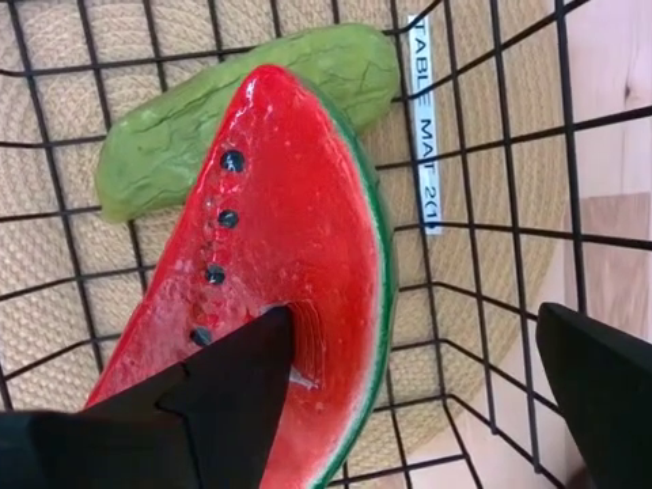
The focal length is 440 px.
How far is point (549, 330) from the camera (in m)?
0.10
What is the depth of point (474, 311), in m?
0.21
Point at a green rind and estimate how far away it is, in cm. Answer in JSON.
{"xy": [368, 174], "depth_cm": 10.3}
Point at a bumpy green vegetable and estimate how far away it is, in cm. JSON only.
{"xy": [338, 56], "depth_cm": 15.2}
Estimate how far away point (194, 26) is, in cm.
18.3
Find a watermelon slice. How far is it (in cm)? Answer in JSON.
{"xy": [281, 239], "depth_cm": 10.5}
